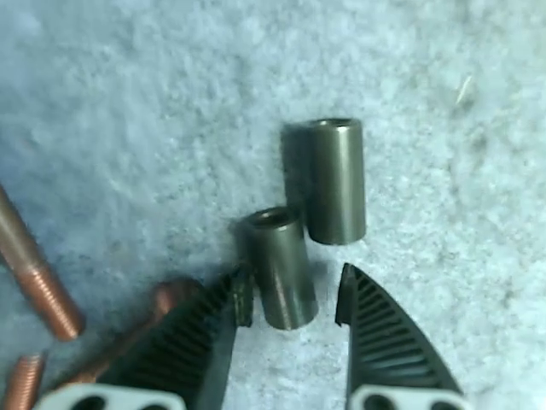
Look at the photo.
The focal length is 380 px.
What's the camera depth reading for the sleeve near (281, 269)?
Depth: 11.2 centimetres.
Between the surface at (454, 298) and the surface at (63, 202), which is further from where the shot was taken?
The surface at (454, 298) lies farther out.
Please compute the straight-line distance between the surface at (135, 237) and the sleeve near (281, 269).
About 4.8 centimetres, straight-line.
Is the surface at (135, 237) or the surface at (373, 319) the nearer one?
The nearer one is the surface at (373, 319).
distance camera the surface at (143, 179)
It's about 11.6 centimetres away.
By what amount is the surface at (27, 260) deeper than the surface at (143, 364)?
Looks like 3.0 centimetres.
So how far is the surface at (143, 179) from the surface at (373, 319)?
Approximately 7.7 centimetres.
